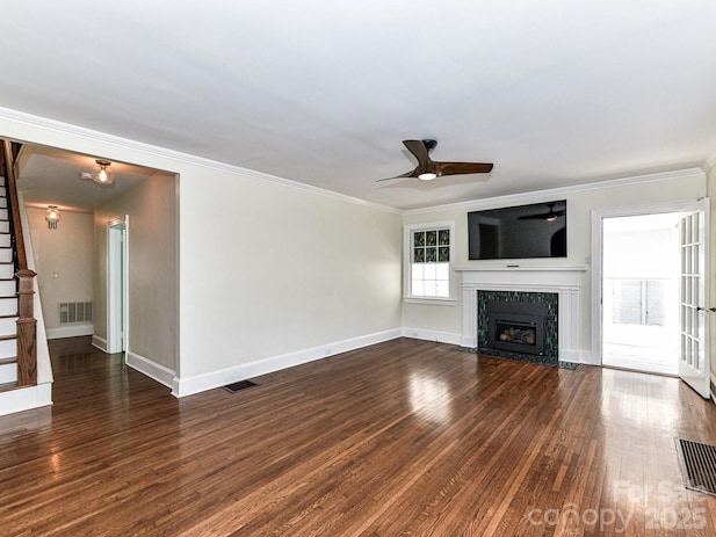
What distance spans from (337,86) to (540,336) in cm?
476

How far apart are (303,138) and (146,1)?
5.70 ft

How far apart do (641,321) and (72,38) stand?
30.8 feet

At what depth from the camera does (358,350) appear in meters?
5.81

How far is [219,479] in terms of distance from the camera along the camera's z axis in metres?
2.30

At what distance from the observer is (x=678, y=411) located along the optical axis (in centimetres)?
335

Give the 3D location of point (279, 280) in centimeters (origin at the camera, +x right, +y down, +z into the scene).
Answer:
(-106, 16, 479)

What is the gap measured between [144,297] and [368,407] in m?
3.22

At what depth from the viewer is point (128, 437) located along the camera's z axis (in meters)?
2.86

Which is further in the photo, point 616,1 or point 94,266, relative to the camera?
point 94,266

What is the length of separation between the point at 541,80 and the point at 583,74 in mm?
236

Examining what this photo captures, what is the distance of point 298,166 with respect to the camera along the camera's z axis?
4179mm

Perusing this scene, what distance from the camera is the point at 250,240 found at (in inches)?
174

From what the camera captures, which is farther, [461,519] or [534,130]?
[534,130]

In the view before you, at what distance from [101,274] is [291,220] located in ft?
11.8

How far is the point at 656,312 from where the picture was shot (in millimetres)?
7071

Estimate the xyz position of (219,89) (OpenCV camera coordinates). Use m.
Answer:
(-0.93, -1.21, 2.43)

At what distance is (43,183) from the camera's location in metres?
4.98

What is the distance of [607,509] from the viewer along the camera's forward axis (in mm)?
1978

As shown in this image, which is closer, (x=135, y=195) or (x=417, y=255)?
(x=135, y=195)

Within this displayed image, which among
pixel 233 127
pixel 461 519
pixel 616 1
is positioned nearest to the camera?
pixel 616 1

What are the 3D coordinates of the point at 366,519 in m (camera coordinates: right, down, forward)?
(0.05, 1.37, 1.93)

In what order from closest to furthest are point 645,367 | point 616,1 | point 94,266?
point 616,1 → point 645,367 → point 94,266
